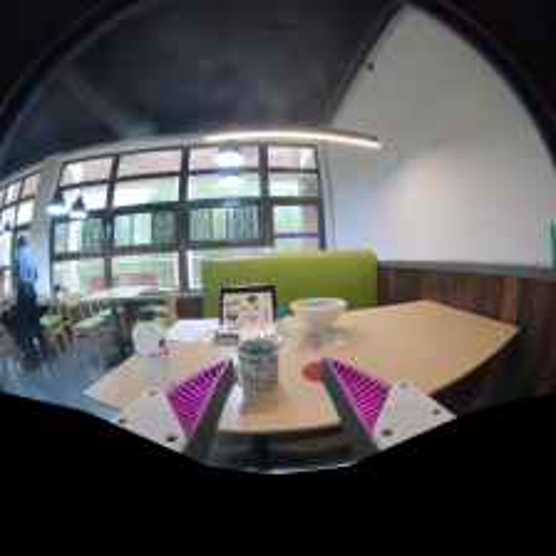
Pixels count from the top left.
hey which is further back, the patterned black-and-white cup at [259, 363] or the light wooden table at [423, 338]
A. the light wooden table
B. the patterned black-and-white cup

A

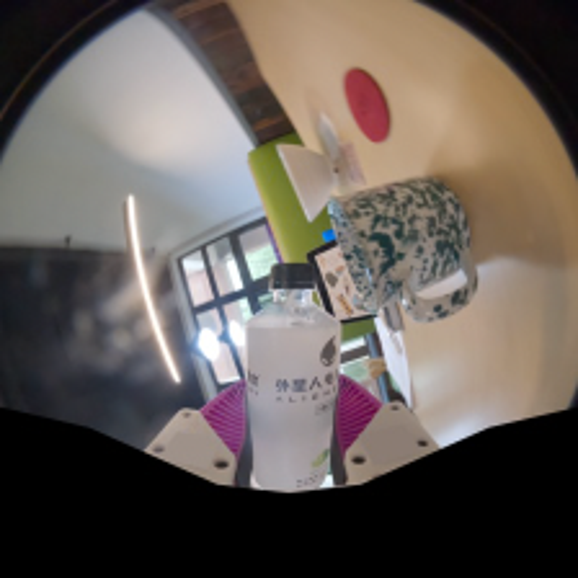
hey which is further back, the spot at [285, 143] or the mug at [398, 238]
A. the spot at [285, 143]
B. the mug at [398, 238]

A

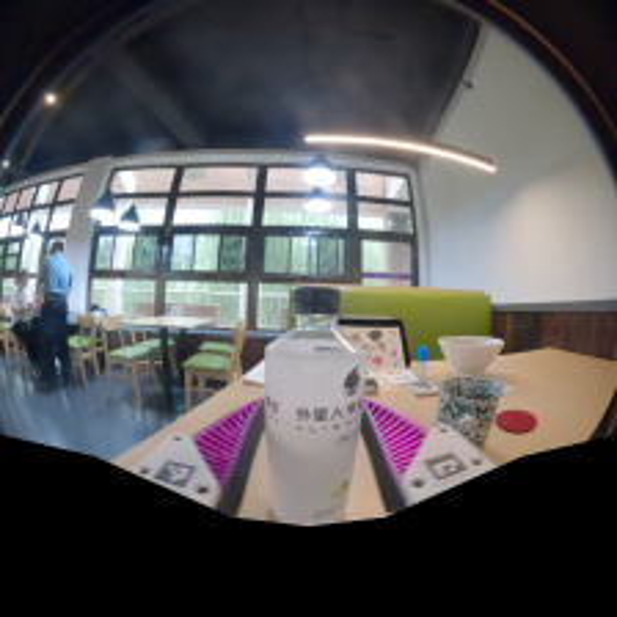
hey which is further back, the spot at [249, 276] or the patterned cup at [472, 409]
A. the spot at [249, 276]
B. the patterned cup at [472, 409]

A

